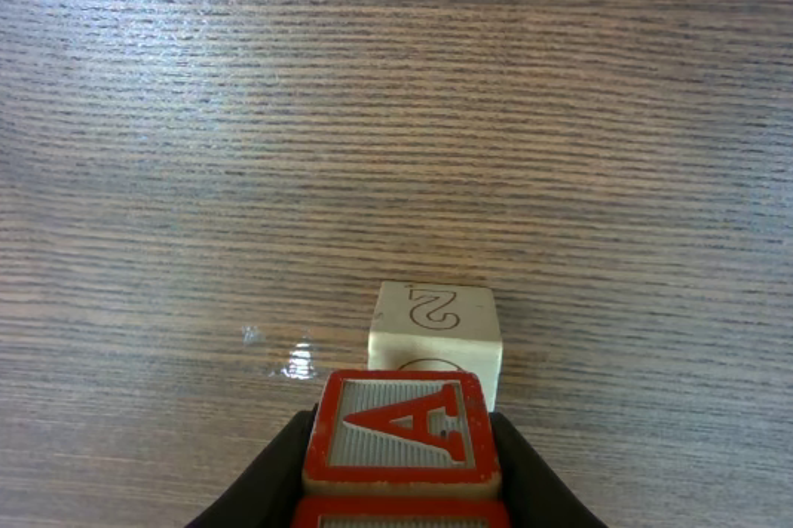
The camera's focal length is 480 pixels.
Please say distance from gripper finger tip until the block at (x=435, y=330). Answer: 1.0 in
